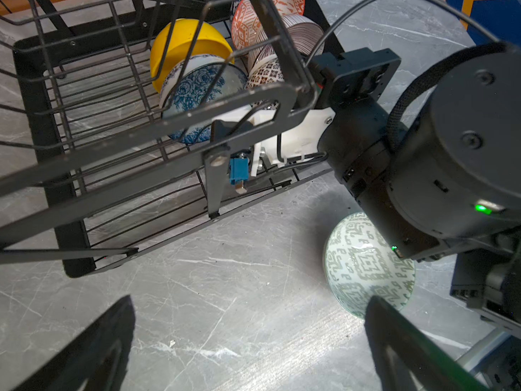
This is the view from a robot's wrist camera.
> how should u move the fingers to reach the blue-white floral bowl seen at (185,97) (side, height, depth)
It needs 0.069 m left, 0.041 m up and 0.206 m forward.
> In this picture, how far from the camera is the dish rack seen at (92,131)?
The camera is 0.343 m from the dish rack.
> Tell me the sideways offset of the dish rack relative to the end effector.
That's 0.224 m left.
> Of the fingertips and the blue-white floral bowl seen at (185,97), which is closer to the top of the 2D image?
The blue-white floral bowl seen at (185,97) is closer to the top edge than the fingertips.
